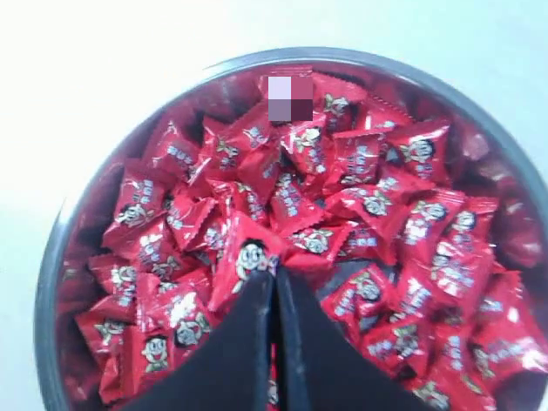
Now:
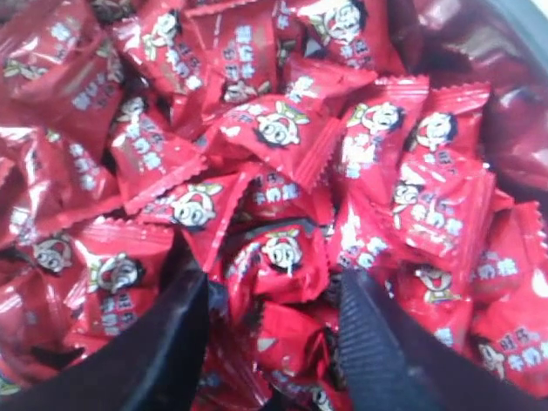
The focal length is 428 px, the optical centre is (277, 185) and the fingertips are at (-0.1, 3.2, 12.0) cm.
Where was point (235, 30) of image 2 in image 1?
[357, 147]
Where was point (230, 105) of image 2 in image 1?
[344, 186]
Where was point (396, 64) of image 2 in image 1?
[446, 179]
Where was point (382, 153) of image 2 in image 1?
[430, 233]
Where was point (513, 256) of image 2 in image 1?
[500, 300]
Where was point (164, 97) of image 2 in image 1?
[300, 174]
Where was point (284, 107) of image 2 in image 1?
[378, 194]
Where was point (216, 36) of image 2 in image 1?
[346, 149]
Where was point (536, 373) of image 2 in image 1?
[505, 363]
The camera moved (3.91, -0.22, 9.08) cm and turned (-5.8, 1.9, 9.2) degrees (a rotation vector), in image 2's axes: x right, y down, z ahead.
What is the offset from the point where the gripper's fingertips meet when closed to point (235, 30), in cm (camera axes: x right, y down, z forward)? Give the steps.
In image 1: (357, 147)
Lens distortion: small
Without the rotation = (357, 147) rotated by (5.8, -1.9, -9.2) degrees = (333, 92)
Disparity in x = 333 − 235 = 98 px
Pixels from centre = 333 − 277 = 56 px
Depth = (focal length × move right − pixels from centre × move ahead) / disparity = (428 × 3.91 − 56 × 9.08) / 98 = (1673.48 − 508.48) / 98 = 1165 / 98 = 11.9 cm
Right of the camera = (x − centre x) × depth / focal length = (235 − 277) × 11.9 / 428 = -1.2 cm
Down from the camera = (y − centre y) × depth / focal length = (30 − 185) × 11.9 / 428 = -4.3 cm
Offset = (right, down, depth) − fingertips = (-1.2, -4.3, 11.9) − (-0.1, 3.2, 12.0) = (-1.1, -7.5, -0.1) cm
Between the fingers? no
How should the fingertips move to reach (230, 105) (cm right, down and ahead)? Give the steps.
In image 1: (344, 186)
Lens distortion: small
Without the rotation = (344, 186) rotated by (5.8, -1.9, -9.2) degrees = (326, 133)
Disparity in x = 326 − 230 = 96 px
Pixels from centre = 326 − 277 = 49 px
Depth = (focal length × move right − pixels from centre × move ahead) / disparity = (428 × 3.91 − 49 × 9.08) / 96 = (1673.48 − 444.92) / 96 = 1228.56 / 96 = 12.8 cm
Right of the camera = (x − centre x) × depth / focal length = (230 − 277) × 12.8 / 428 = -1.4 cm
Down from the camera = (y − centre y) × depth / focal length = (105 − 185) × 12.8 / 428 = -2.4 cm
Offset = (right, down, depth) − fingertips = (-1.4, -2.4, 12.8) − (-0.1, 3.2, 12.0) = (-1.3, -5.6, 0.8) cm
Between the fingers? no
